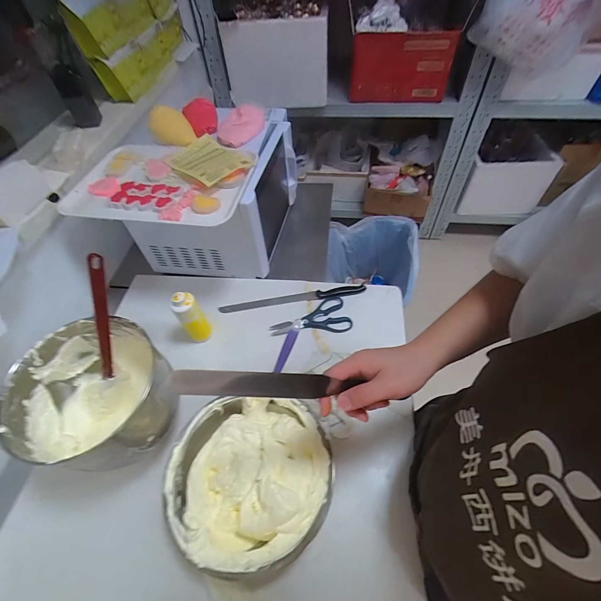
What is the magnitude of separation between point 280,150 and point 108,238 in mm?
485

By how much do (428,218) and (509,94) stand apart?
0.685 meters

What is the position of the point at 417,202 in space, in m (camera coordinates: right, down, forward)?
(0.632, -0.531, 1.721)

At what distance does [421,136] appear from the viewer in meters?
1.586

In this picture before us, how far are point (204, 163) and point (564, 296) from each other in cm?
67.7

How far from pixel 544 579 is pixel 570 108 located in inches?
65.31

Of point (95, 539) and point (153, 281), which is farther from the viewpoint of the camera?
point (153, 281)

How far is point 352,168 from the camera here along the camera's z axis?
1731 mm

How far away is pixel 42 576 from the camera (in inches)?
20.65

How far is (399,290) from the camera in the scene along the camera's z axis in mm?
799

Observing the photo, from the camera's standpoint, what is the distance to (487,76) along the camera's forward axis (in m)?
1.278

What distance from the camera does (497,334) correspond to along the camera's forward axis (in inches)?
16.12

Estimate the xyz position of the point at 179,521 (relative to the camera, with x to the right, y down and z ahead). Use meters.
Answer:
(-0.184, 0.336, 0.483)

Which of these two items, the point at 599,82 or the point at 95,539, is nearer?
the point at 95,539

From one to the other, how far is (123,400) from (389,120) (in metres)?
1.449

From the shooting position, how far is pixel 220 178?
657mm

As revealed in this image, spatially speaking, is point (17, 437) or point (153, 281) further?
point (153, 281)

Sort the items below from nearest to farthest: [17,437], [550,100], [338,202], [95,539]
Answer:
[17,437] → [95,539] → [550,100] → [338,202]

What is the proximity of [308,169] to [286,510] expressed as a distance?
162.2 centimetres

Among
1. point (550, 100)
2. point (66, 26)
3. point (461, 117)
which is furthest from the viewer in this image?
point (461, 117)

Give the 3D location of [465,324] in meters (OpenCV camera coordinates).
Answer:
(0.203, 0.030, 0.391)

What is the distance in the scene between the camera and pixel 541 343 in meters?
0.254

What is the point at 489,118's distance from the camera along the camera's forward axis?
1422mm
